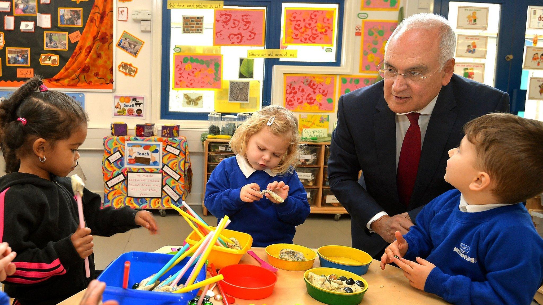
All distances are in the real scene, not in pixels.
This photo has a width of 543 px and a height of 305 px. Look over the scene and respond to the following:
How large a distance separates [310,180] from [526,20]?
2762 millimetres

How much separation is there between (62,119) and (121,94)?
10.1 feet

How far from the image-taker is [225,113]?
435 cm

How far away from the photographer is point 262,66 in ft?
14.3

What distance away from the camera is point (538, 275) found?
98cm

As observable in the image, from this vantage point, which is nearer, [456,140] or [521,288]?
[521,288]

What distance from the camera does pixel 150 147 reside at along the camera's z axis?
12.5 feet

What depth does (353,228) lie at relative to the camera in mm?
1829

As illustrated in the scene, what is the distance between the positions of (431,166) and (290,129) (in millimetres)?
578

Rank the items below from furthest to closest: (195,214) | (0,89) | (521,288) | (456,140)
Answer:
(0,89), (456,140), (195,214), (521,288)

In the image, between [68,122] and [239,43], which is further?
[239,43]

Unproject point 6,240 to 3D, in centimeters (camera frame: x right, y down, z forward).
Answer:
(-71, 23, 108)

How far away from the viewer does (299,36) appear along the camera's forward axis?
13.9 feet

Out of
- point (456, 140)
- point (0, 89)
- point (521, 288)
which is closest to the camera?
point (521, 288)

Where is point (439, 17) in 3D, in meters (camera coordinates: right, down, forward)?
(0.65, -0.52, 1.55)

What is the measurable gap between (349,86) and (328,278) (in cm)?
349

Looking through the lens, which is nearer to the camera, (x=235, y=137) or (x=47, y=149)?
(x=47, y=149)

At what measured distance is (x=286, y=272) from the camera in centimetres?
118

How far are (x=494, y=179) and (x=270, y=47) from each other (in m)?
3.45

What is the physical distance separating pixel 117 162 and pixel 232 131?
1142mm

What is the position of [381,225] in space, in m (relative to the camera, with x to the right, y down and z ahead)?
(0.41, 0.27, 1.50)

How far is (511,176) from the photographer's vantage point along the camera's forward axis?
3.43 ft

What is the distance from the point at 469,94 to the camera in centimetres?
164
